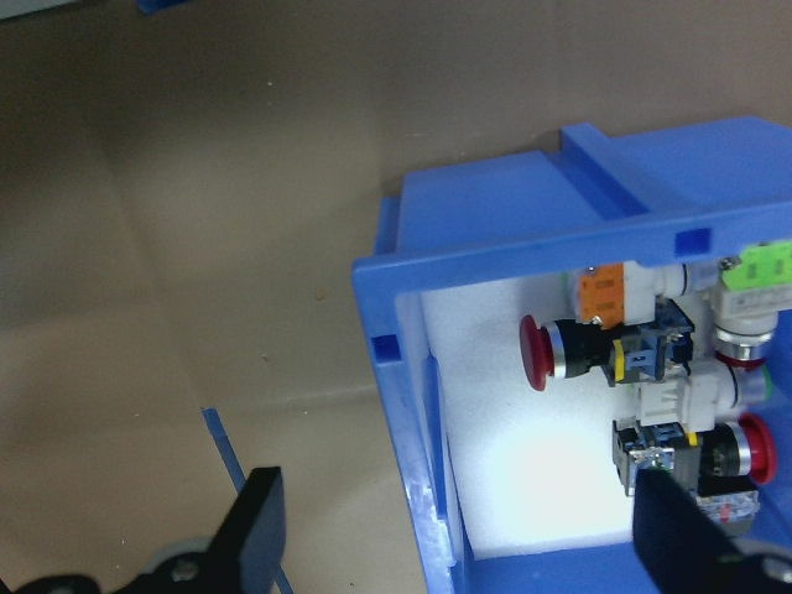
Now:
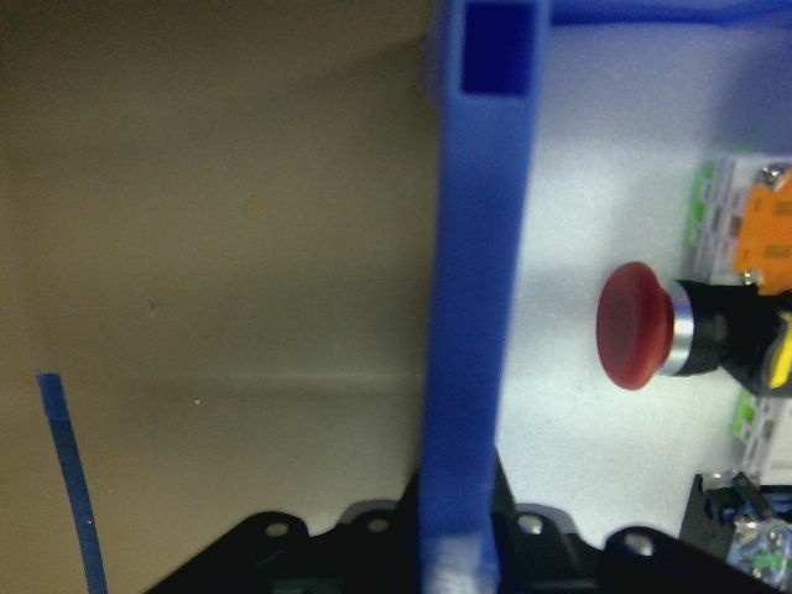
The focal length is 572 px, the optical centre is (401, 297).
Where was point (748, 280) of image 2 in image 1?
[594, 321]
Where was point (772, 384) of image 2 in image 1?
[616, 379]
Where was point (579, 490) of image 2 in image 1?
[538, 432]
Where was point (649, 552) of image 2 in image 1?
on the gripper
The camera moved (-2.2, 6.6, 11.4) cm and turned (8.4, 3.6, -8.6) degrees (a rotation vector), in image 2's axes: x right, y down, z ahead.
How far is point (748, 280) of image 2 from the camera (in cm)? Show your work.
Match in image 1: (594, 321)
Lens distortion: small
Without the rotation = (594, 321) rotated by (-8.4, -3.6, 8.6) degrees = (546, 431)
Disparity in x = 546 - 748 = -202 px
Pixels from centre = 546 - 401 = 145 px
Depth = (focal length * move right - pixels from centre * move ahead) / disparity = (572 * (-2.2) - 145 * 11.4) / (-202) = (-1258.4 - 1653) / (-202) = -2911.4 / (-202) = 14.4 cm
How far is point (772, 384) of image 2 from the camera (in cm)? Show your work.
Match in image 1: (616, 379)
Lens distortion: small
Without the rotation = (616, 379) rotated by (-8.4, -3.6, 8.6) degrees = (562, 494)
Disparity in x = 562 - 772 = -210 px
Pixels from centre = 562 - 401 = 161 px
Depth = (focal length * move right - pixels from centre * move ahead) / disparity = (572 * (-2.2) - 161 * 11.4) / (-210) = (-1258.4 - 1835.4) / (-210) = -3093.8 / (-210) = 14.7 cm
